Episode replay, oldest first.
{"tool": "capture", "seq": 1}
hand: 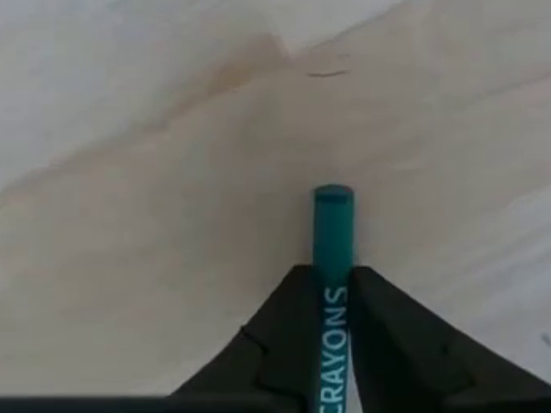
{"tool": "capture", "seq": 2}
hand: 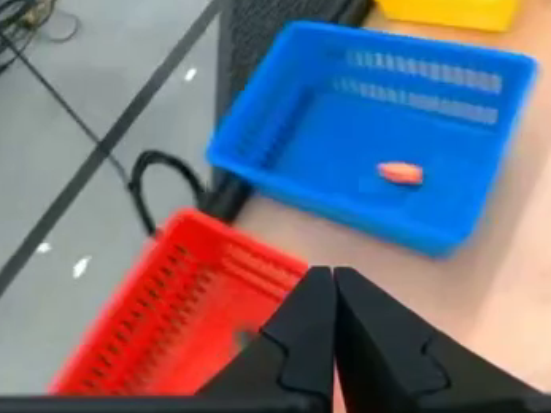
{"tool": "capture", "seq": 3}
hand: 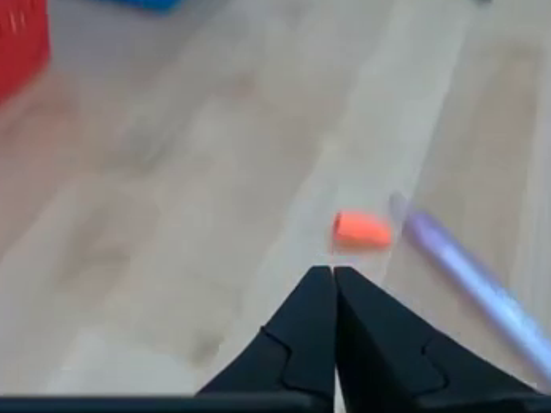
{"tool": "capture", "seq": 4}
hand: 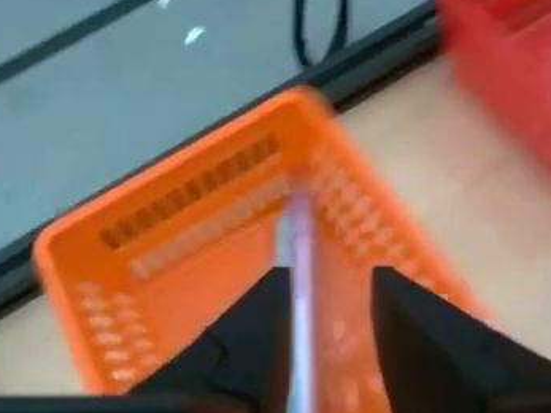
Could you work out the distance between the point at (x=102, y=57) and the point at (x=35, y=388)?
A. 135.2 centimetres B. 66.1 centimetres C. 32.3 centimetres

A

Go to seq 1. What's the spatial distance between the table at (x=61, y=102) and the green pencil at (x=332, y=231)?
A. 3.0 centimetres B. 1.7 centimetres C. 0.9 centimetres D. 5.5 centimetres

D

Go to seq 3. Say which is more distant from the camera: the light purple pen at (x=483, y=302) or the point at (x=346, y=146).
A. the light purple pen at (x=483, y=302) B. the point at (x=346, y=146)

B

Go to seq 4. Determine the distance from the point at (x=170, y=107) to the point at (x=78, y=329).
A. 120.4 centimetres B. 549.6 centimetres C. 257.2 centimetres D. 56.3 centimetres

A

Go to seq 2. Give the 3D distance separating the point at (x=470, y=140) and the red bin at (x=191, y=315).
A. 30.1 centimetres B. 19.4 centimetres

B

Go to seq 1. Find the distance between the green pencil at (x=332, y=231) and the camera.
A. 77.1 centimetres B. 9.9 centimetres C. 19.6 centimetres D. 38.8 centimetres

B

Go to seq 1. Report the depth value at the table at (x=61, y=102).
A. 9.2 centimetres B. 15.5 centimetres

A

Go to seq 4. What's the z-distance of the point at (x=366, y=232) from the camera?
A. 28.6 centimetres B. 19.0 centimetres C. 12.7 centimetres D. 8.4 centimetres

B

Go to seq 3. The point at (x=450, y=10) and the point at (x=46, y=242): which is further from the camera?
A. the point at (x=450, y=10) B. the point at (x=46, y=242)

A

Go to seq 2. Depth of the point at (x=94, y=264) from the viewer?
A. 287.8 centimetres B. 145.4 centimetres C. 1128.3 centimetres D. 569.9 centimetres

B

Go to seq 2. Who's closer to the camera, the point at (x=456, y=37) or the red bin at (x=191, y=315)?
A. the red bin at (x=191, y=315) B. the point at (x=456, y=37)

A

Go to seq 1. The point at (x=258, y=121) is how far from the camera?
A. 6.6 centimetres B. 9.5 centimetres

B

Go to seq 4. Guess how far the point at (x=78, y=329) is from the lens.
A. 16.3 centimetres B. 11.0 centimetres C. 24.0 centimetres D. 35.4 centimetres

A

